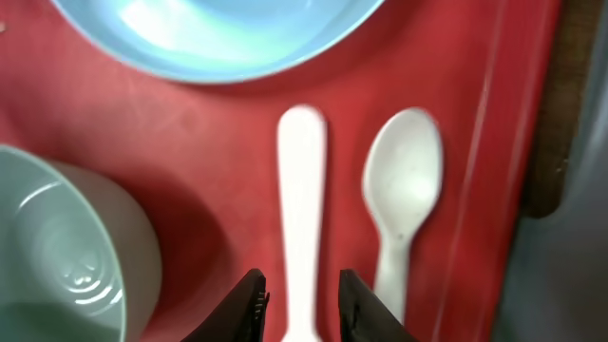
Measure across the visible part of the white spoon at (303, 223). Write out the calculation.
Real size ~ 1.8 cm
Edge pixels: (282, 224), (320, 223)
Size in pixels = sqrt((320 - 282)**2 + (224 - 223)**2) = 38 px
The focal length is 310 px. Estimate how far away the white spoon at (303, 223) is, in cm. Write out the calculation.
Depth = focal length * real size / size in pixels = 310 * 1.8 / 38 = 14.7 cm
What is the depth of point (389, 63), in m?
0.143
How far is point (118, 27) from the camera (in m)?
0.148
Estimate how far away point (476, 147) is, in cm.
13.9
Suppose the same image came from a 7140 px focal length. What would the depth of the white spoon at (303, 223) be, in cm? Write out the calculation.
Depth = focal length * real size / size in pixels = 7140 * 1.8 / 38 = 338.2 cm
